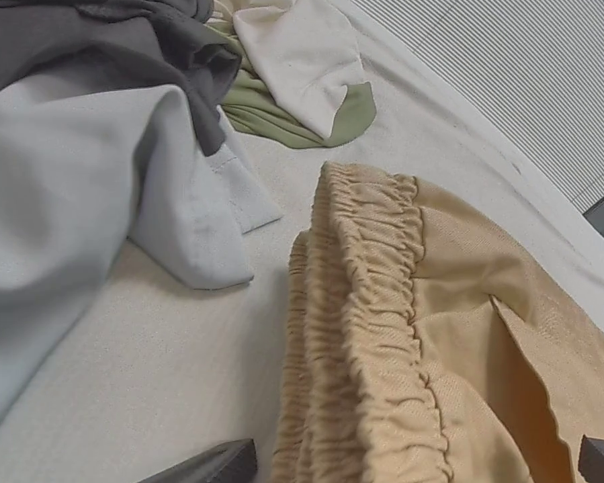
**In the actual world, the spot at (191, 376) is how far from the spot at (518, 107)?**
Approximately 1176 millimeters

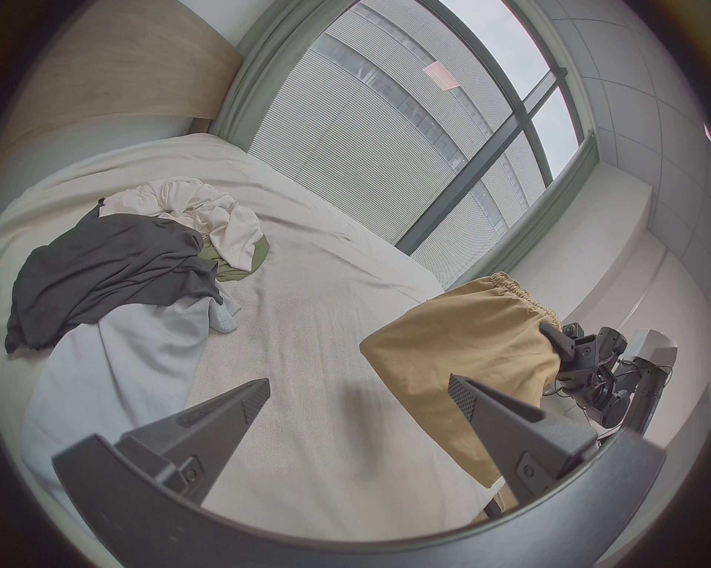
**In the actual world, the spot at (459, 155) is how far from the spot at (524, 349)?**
Approximately 1586 millimeters

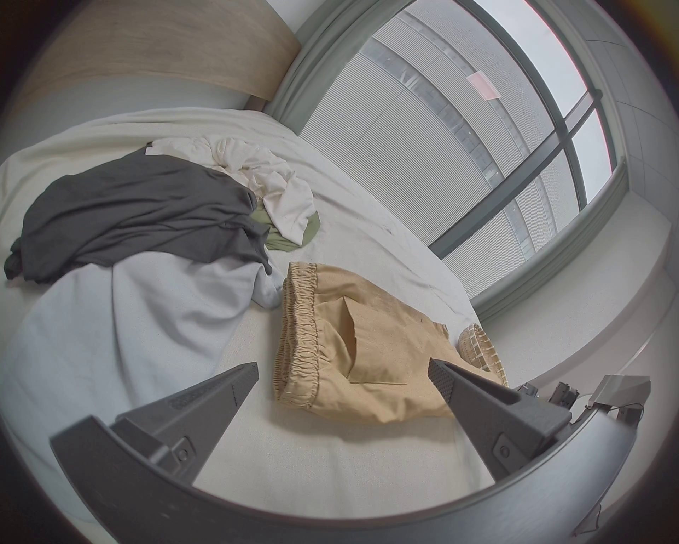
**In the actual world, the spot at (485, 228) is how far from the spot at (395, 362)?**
Approximately 1472 millimeters

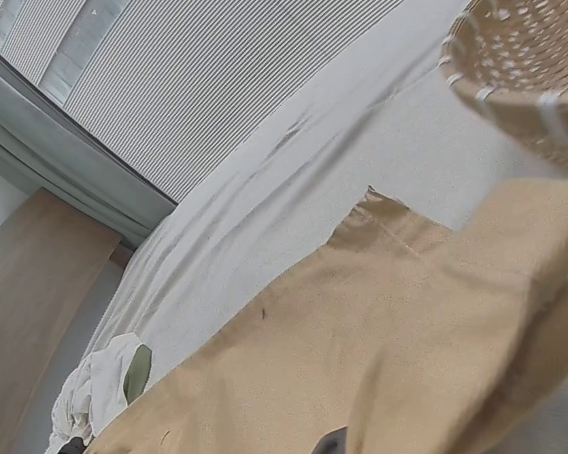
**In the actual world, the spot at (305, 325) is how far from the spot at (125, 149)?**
Approximately 1268 millimeters

